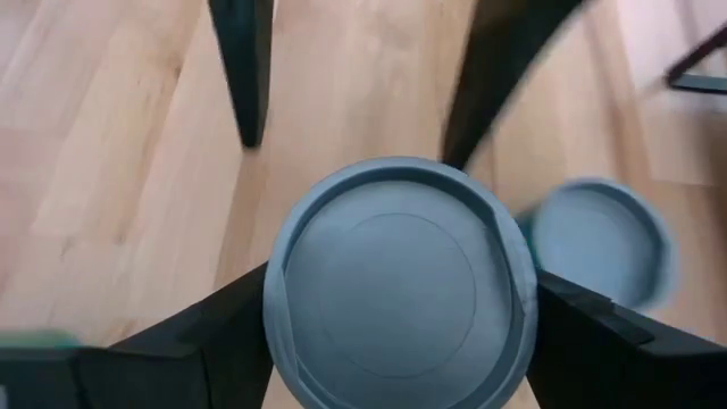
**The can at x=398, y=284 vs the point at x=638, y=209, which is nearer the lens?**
the can at x=398, y=284

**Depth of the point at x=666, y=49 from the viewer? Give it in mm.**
247 mm

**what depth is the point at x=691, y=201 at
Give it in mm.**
209 mm

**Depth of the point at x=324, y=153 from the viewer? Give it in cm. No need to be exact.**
20 cm

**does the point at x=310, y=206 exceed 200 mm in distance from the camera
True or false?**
false

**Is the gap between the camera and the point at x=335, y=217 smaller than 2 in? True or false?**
false

